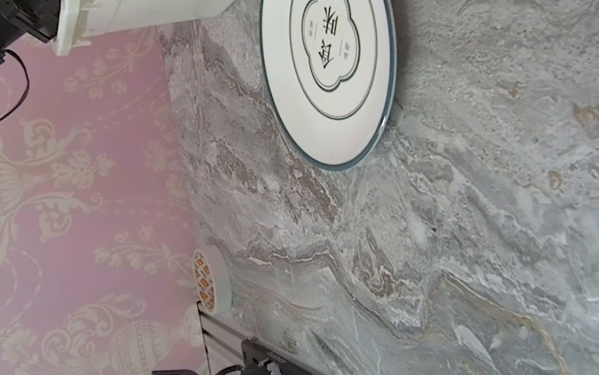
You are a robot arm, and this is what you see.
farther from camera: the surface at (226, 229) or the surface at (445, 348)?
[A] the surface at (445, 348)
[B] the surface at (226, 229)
[B]
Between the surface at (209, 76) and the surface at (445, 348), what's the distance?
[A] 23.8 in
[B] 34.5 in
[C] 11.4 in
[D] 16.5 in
[D]
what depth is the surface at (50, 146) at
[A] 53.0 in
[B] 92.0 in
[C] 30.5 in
[C]
